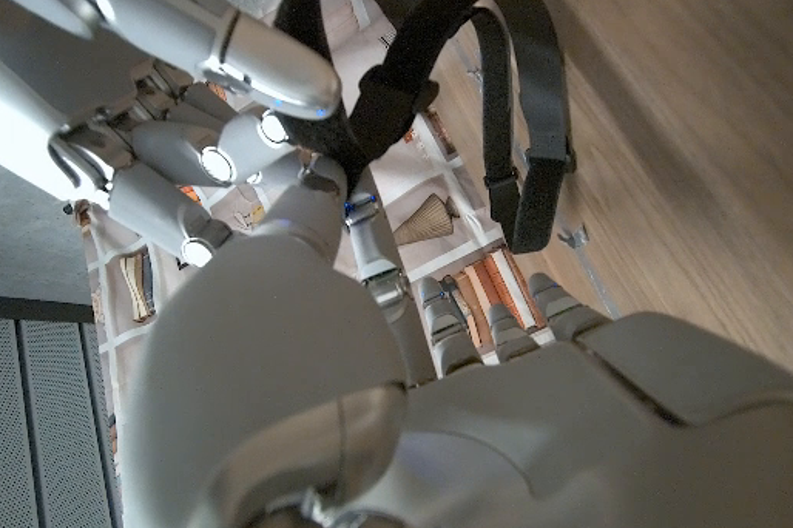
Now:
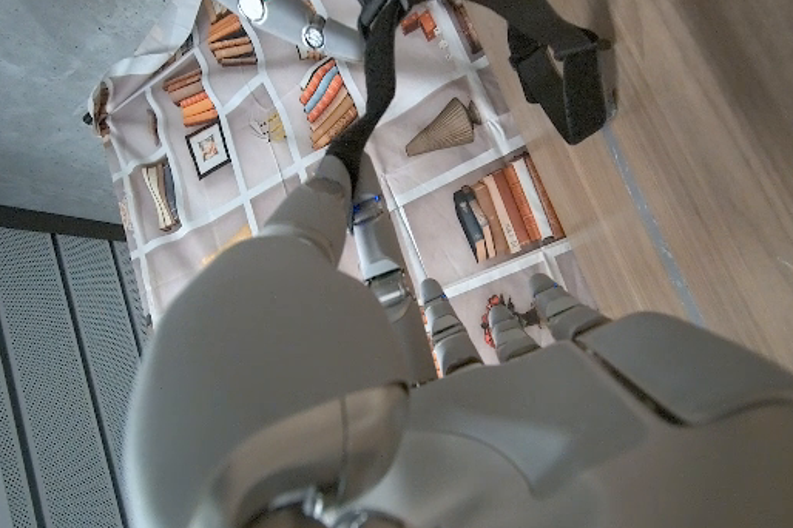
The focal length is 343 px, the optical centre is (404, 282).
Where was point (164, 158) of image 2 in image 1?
[144, 248]
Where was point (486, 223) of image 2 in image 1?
[470, 312]
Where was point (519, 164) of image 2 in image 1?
[497, 255]
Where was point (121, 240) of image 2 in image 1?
[91, 324]
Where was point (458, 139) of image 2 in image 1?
[438, 231]
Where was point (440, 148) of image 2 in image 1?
[422, 240]
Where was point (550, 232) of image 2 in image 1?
[532, 321]
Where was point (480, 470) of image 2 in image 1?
moved
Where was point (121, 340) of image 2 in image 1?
[79, 432]
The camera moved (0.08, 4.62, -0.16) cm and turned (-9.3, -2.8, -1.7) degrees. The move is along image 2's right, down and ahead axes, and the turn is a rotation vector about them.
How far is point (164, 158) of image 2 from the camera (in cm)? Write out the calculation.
In image 1: (144, 248)
Lens distortion: small, but non-square pixels can throw off triangulation
Depth ≈ 79.9 cm
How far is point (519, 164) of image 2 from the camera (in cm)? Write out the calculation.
In image 1: (497, 255)
Lens distortion: small, but non-square pixels can throw off triangulation
Depth ≈ 54.9 cm
